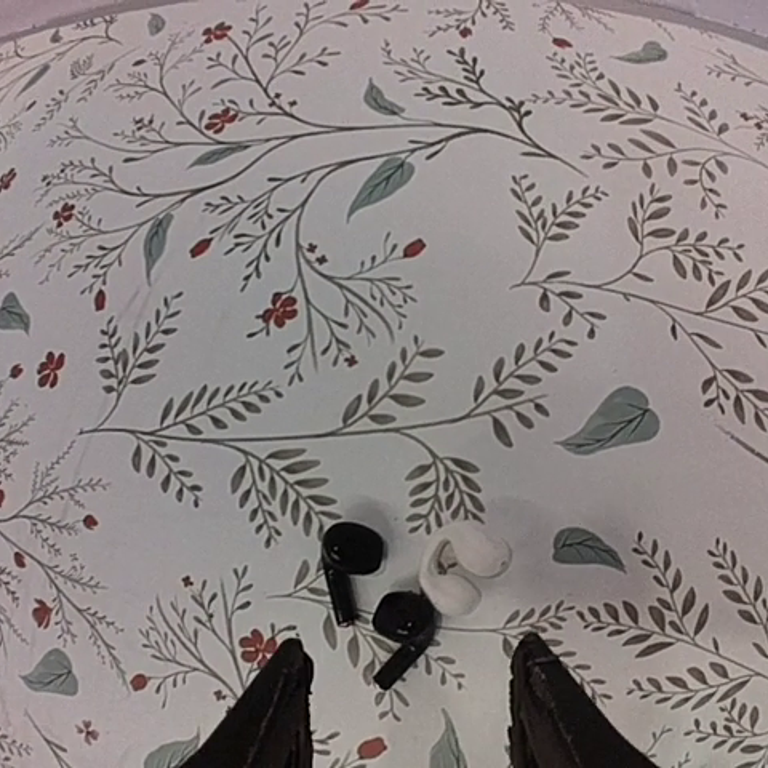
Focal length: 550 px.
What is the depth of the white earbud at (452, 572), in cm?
15.8
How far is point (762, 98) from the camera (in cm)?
18.2
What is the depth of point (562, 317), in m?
0.17
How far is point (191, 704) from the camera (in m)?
0.15
